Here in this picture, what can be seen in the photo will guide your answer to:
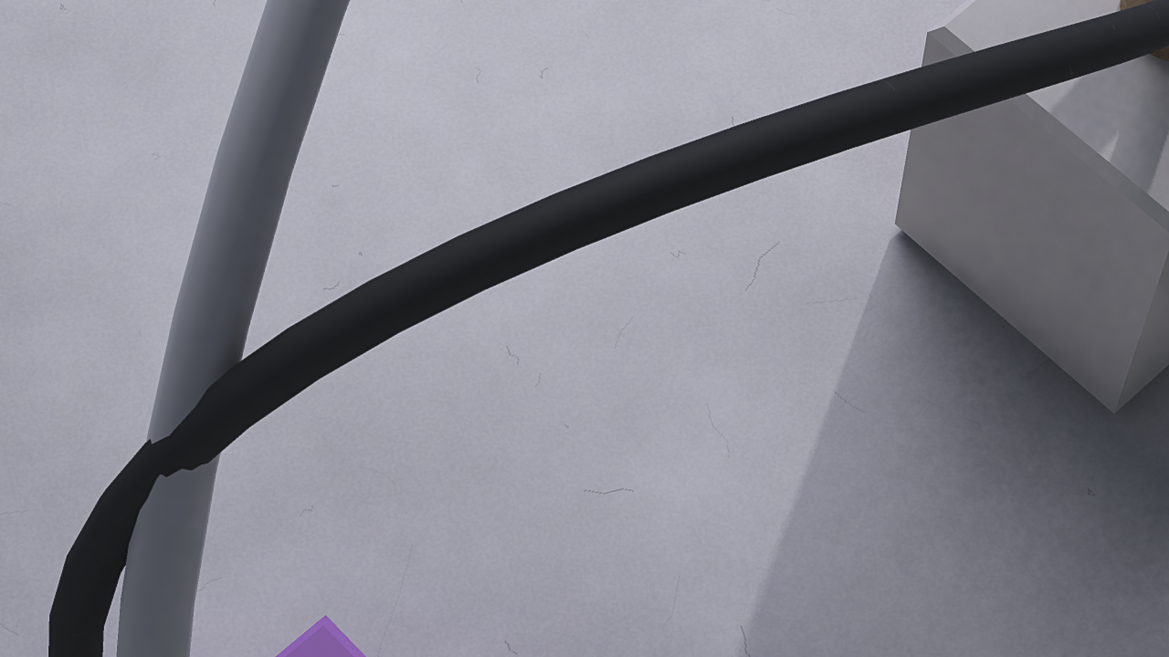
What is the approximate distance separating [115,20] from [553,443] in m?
0.14

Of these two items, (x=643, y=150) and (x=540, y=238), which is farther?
(x=643, y=150)

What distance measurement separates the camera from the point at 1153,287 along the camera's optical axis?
516 mm

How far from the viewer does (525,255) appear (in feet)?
1.24

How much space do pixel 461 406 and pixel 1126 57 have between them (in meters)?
0.17

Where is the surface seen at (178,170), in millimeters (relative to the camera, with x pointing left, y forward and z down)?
(82, 588, -32)

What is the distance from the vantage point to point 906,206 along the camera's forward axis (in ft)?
1.87

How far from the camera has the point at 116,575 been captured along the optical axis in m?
0.41

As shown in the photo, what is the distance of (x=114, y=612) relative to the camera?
54.0 centimetres

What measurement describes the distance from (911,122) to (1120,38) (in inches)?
2.26

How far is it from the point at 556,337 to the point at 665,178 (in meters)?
0.19

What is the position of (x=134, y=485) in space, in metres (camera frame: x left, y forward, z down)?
(0.061, 0.393, 0.021)

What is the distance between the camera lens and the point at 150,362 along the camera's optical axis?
1.857 feet

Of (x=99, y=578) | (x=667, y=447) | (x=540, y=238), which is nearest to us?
(x=540, y=238)

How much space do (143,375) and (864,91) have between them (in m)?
0.21

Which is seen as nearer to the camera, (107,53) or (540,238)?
(540,238)

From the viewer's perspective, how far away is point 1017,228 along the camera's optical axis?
0.54 m

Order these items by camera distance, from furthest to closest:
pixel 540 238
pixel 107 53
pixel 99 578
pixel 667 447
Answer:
pixel 107 53
pixel 667 447
pixel 99 578
pixel 540 238

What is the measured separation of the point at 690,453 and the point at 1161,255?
101 millimetres

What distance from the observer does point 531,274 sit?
1.888 ft

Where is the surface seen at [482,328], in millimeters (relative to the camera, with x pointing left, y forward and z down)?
(20, 570, 0)

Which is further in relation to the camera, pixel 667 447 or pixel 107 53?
pixel 107 53

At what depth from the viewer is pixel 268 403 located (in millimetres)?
384
